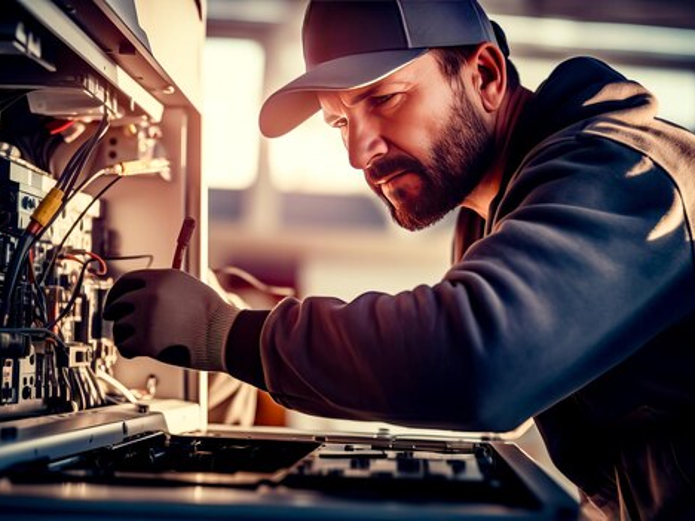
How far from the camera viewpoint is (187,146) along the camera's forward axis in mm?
1369

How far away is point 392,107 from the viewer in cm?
116

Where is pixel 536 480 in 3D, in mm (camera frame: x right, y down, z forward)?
(178, 207, 731)

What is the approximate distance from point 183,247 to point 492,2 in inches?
117

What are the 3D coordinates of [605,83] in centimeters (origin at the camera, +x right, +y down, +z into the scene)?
(35, -24, 106)

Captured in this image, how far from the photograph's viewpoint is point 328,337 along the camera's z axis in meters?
0.74

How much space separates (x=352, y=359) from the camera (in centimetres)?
73

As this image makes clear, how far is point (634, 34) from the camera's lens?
3906 mm

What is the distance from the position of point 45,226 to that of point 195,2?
1.83 feet

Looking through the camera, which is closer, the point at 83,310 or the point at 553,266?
the point at 553,266

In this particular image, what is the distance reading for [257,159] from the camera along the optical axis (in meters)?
3.72

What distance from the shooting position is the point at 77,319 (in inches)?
45.8

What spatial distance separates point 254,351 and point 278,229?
2.97 m

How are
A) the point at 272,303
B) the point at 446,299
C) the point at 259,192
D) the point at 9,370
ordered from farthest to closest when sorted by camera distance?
1. the point at 259,192
2. the point at 272,303
3. the point at 9,370
4. the point at 446,299

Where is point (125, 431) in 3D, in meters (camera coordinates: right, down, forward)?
(-0.28, 0.21, 0.97)

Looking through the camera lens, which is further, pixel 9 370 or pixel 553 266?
pixel 9 370

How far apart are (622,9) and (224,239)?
227 cm

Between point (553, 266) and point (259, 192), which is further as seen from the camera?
point (259, 192)

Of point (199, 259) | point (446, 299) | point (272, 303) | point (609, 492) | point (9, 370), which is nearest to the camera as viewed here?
point (446, 299)

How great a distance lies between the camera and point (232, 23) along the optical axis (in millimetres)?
3591

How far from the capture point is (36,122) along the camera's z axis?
1.21 meters

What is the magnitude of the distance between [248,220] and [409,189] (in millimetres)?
2555

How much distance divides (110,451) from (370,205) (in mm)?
3025
